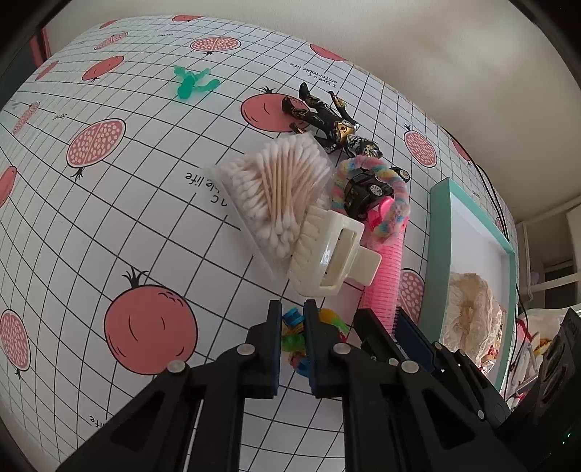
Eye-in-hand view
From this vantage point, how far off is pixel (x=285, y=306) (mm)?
148 mm
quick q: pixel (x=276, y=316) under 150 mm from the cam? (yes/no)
yes
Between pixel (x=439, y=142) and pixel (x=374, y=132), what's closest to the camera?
pixel (x=374, y=132)
